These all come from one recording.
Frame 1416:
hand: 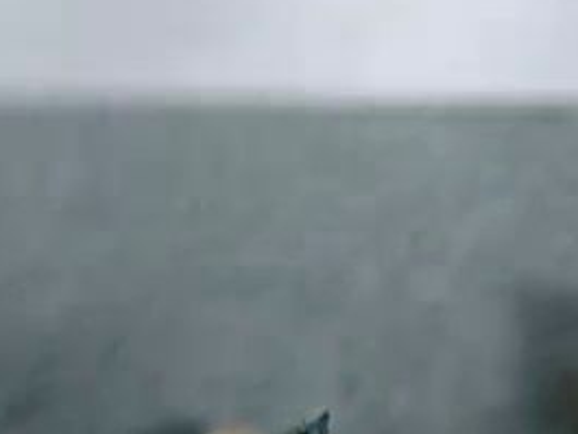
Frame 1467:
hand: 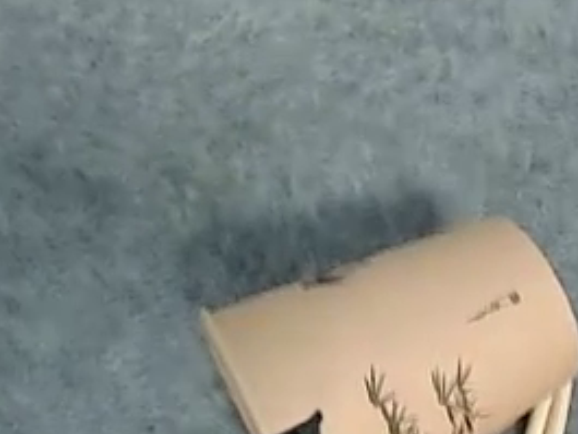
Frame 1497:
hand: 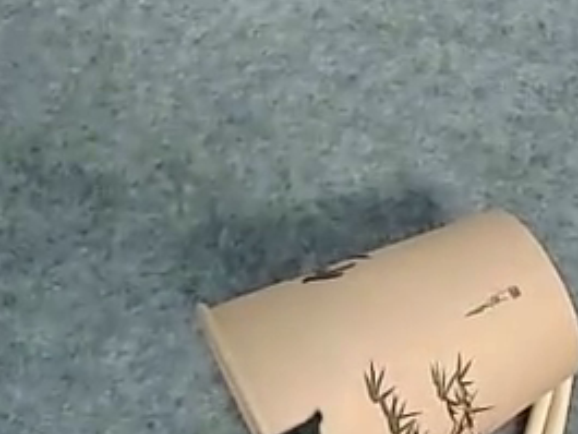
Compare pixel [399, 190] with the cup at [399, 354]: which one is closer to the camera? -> the cup at [399, 354]
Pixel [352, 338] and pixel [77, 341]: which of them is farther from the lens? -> pixel [77, 341]
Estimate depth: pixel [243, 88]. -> 349 millimeters
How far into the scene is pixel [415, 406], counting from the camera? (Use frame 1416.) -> 375 millimeters
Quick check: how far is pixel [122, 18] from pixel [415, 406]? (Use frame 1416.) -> 216 millimeters
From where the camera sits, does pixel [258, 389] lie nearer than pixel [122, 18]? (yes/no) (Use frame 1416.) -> yes
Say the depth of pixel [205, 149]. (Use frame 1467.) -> 344 millimeters
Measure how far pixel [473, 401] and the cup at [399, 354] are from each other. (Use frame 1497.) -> 24 millimeters
